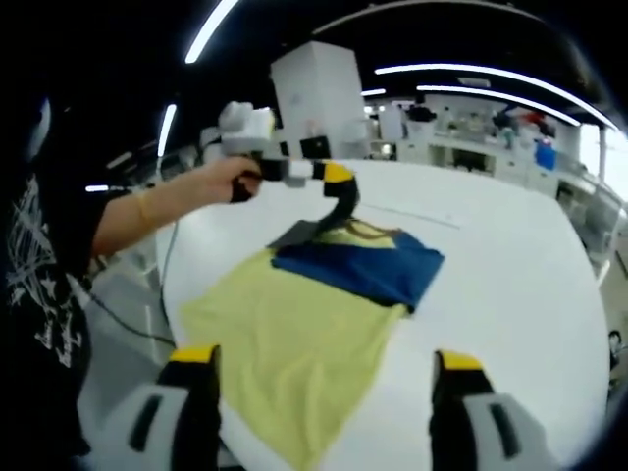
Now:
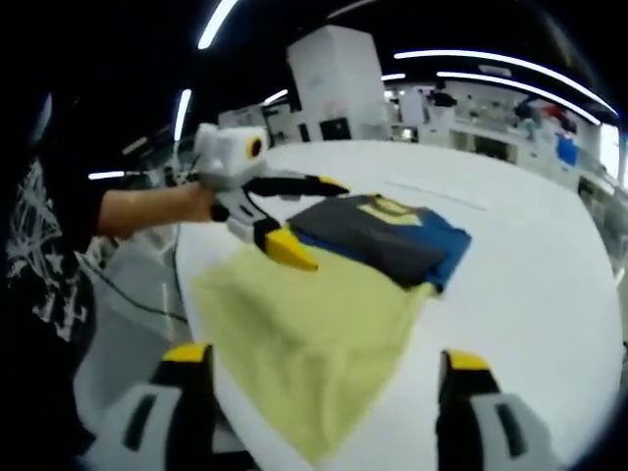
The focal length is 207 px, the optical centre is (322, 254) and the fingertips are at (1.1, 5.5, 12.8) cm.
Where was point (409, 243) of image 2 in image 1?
[383, 266]
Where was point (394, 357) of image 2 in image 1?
[370, 374]
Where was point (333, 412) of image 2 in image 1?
[315, 423]
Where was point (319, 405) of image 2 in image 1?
[302, 417]
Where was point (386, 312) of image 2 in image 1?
[361, 332]
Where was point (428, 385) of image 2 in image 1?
[404, 397]
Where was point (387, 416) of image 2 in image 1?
[366, 427]
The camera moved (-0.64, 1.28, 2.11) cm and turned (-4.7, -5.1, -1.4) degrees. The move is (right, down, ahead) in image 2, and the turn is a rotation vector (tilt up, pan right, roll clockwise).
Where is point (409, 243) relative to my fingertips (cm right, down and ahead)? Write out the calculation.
In image 1: (383, 266)
Lens distortion: small
With the camera's turn undone = (383, 266) rotated by (4.7, 5.1, 1.4) degrees = (403, 251)
Disparity in y = 251 − 243 = 8 px, too small to triangulate
Depth by eye ≈ 29.9 cm
Right of the camera ≈ 13.5 cm
Down from the camera ≈ -1.6 cm
From the fingertips = (right, down, depth) − fingertips = (13.5, -1.6, 29.9) − (1.1, 5.5, 12.8) = (12.4, -7.1, 17.1) cm
Between the fingers? no
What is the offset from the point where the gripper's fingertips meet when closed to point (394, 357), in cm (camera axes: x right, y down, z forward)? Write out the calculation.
In image 1: (370, 374)
Lens distortion: too large to triangulate
Depth by eye ≈ 18.0 cm
Right of the camera ≈ 7.3 cm
Down from the camera ≈ 10.4 cm
From the fingertips = (right, down, depth) − fingertips = (7.3, 10.4, 18.0) − (1.1, 5.5, 12.8) = (6.2, 4.9, 5.2) cm
Between the fingers? no
